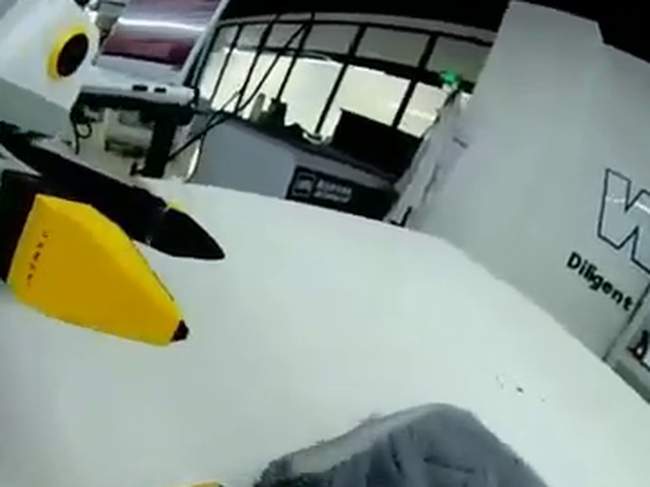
How much is the distance from the point at (x=176, y=15) to the point at (x=147, y=281), in centimeters?
Approx. 43 centimeters.
Taking the point at (x=147, y=281) as the closer one, how much farther is the point at (x=364, y=315), in centimeters?
Approx. 26 centimeters.
Camera-to-point at (x=562, y=185) range, in centimeters?
Approx. 219 centimeters.
